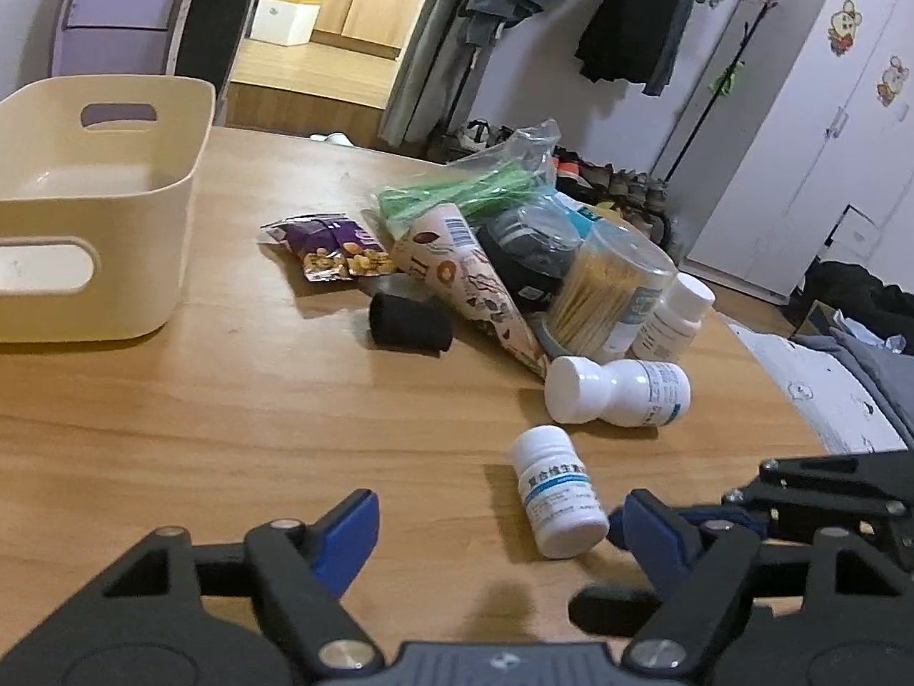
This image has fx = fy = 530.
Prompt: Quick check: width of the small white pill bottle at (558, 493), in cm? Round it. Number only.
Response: 3

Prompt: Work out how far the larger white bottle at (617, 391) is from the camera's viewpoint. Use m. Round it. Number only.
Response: 0.25

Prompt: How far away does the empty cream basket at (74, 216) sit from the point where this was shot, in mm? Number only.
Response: 132

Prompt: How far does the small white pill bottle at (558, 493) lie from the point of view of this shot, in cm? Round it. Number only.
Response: 19

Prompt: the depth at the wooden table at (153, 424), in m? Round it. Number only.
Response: 0.17

